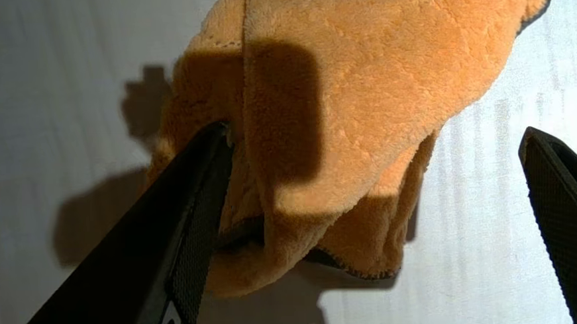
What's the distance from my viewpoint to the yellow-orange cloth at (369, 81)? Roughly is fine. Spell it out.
Fourteen centimetres.
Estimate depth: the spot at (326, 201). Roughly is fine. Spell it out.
Fourteen centimetres.
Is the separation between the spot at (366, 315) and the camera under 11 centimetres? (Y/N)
N.
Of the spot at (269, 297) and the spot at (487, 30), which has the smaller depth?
The spot at (487, 30).
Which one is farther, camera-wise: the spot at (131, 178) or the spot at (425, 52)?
The spot at (131, 178).
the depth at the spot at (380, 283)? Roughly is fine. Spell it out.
Twenty-three centimetres.
